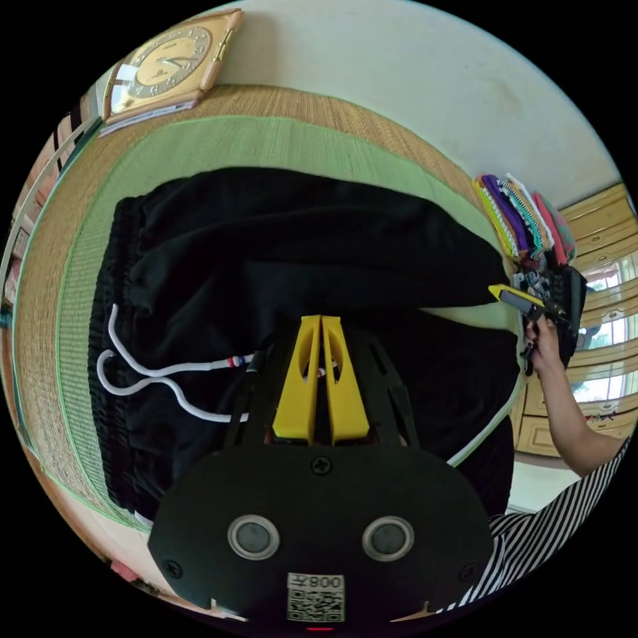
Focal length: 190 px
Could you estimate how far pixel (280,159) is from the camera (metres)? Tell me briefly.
Measured from the camera, pixel (280,159) is 0.186 meters away.
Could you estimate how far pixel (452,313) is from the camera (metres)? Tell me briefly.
Measured from the camera, pixel (452,313) is 0.248 meters away.
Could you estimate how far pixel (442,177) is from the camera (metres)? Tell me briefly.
Measured from the camera, pixel (442,177) is 0.358 meters away.
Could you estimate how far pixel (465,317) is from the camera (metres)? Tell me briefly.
Measured from the camera, pixel (465,317) is 0.263 meters away.
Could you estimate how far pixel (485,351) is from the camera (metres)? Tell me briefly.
Measured from the camera, pixel (485,351) is 0.272 meters away.
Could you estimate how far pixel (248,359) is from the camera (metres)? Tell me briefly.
Measured from the camera, pixel (248,359) is 0.139 meters away.
